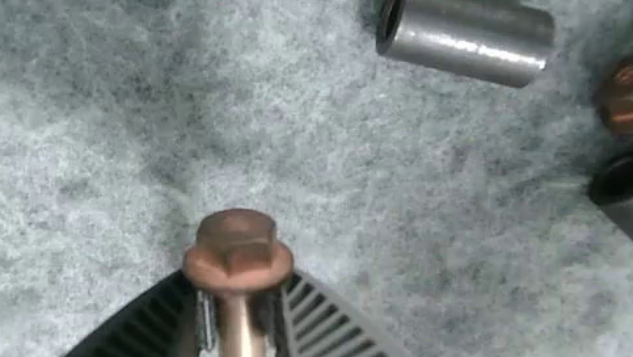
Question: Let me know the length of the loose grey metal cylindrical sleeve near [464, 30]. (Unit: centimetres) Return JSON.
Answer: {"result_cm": 3.7}

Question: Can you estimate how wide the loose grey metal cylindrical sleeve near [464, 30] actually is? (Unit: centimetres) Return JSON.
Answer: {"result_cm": 1.5}

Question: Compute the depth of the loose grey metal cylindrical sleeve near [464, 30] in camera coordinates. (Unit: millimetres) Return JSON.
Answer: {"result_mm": 126}

